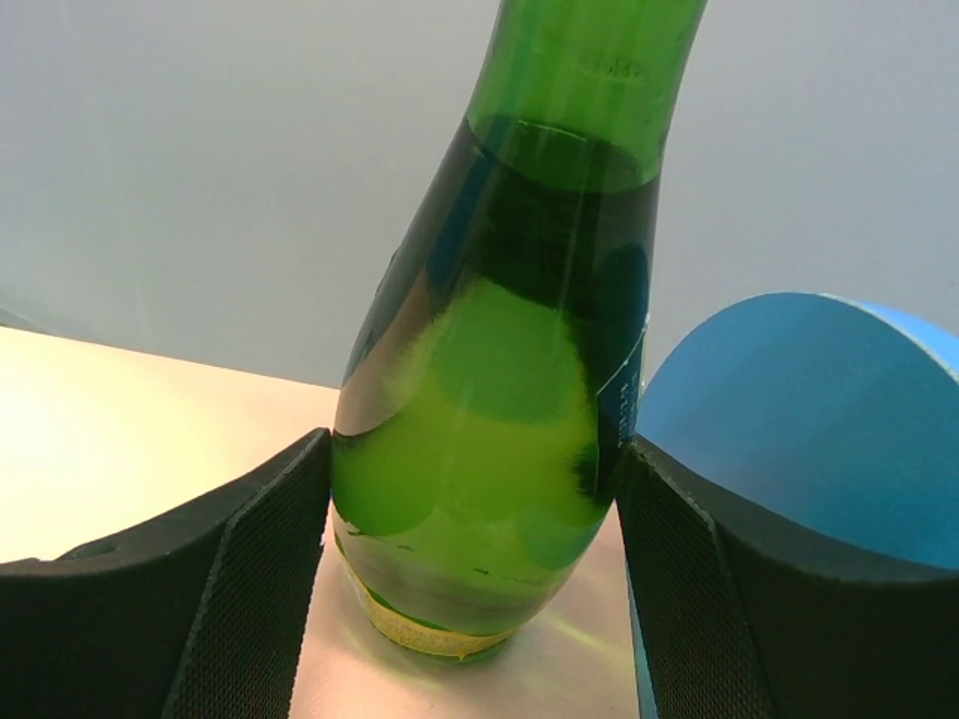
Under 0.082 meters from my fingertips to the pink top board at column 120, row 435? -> No.
